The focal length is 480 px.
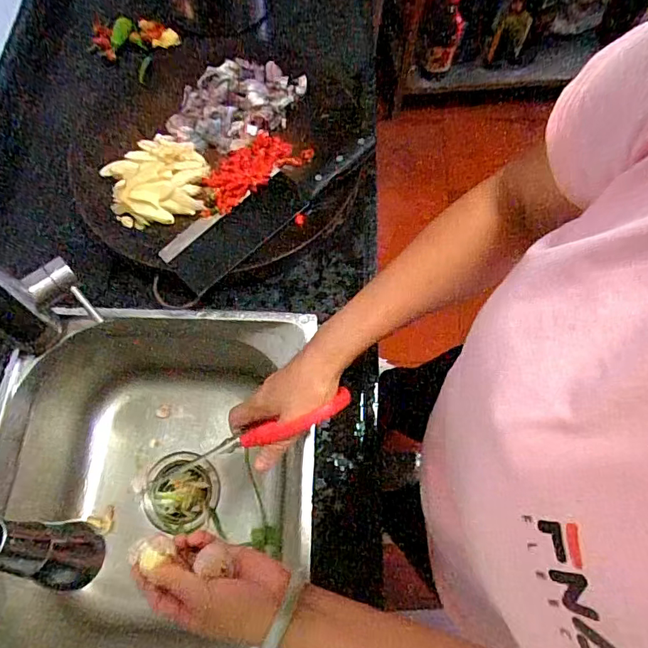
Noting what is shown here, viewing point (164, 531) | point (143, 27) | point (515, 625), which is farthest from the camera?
point (143, 27)

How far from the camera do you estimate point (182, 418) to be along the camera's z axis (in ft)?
2.348

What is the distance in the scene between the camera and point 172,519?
66.3 centimetres

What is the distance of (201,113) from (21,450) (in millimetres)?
473

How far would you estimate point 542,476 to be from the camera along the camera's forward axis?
23.4 centimetres

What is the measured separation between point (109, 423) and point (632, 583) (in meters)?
0.674

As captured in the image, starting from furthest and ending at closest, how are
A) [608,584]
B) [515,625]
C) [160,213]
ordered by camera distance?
[160,213], [515,625], [608,584]

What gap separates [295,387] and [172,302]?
22.8cm

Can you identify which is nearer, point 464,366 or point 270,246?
point 464,366

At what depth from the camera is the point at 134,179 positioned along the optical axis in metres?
0.569

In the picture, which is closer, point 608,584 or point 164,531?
point 608,584

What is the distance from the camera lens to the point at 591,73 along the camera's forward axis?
12.99 inches

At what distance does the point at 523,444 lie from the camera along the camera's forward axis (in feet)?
0.812

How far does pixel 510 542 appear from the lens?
0.246 meters

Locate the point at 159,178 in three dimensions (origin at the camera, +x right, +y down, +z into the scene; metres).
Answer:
(-0.197, -0.173, 0.566)

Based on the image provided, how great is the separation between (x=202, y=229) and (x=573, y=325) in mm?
444

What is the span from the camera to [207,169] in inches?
23.88

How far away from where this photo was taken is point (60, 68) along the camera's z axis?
688 millimetres

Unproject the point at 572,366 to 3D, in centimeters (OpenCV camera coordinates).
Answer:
(12.0, 2.1, 24.2)

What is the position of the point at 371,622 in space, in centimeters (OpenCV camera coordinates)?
(3.5, 22.7, 36.9)

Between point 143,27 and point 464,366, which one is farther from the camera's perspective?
point 143,27

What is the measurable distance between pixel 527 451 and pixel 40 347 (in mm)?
541
